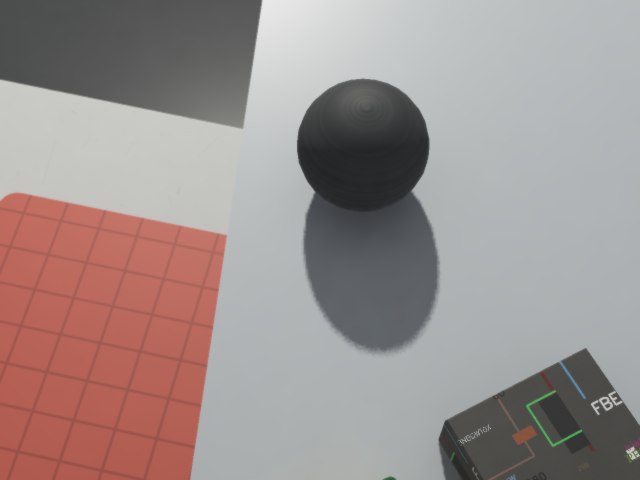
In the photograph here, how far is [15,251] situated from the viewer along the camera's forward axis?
89.8 centimetres

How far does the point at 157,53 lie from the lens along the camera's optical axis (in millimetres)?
1833

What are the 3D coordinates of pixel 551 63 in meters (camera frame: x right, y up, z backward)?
(0.131, 0.100, -0.637)

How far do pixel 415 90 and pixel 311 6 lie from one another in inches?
3.25

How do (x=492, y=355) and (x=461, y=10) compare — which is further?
(x=461, y=10)

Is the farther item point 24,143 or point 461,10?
point 24,143

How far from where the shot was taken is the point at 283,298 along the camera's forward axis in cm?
56.3

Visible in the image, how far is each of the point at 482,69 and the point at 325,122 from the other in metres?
0.13

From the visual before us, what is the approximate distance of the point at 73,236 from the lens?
90.5cm

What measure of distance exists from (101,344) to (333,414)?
0.37 metres

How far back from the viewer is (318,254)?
22.66 inches

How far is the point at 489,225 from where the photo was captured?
1.922 ft

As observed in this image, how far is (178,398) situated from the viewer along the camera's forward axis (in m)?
0.84

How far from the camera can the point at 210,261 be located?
89.7 centimetres

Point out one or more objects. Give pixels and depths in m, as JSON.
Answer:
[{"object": "ball", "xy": [363, 145], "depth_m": 0.535}]

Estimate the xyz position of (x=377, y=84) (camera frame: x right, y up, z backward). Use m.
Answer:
(0.028, 0.076, -0.552)

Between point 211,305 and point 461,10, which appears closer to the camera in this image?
point 461,10

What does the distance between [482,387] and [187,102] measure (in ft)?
4.30
